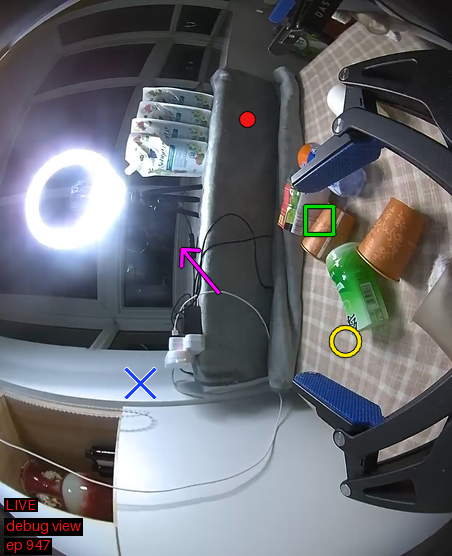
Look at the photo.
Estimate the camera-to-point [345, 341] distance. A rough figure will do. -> about 0.31 metres
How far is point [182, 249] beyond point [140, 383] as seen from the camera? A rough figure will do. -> about 0.68 metres
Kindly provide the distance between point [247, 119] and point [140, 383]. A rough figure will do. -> about 0.72 metres
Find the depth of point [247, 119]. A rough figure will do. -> about 0.40 metres
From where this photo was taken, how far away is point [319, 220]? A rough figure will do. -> about 0.30 metres
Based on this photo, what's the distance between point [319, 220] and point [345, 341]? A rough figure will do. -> about 0.20 metres
